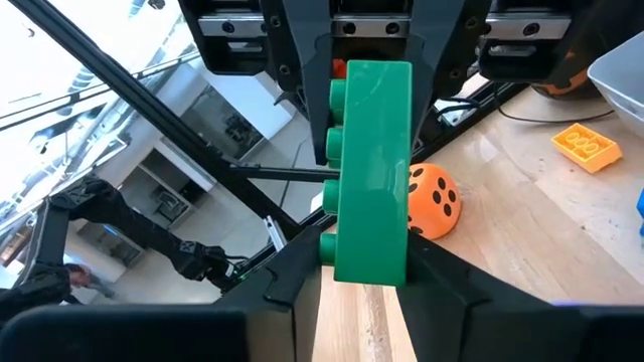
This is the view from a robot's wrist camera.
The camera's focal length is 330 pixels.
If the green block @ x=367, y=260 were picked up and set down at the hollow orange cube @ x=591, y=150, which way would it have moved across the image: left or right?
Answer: Right.
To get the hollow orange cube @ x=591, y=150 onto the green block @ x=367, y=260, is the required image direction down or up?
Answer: Down.
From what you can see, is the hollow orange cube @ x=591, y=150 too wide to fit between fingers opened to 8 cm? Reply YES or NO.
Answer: NO.
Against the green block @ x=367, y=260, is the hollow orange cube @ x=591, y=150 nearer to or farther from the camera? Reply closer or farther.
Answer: Farther.
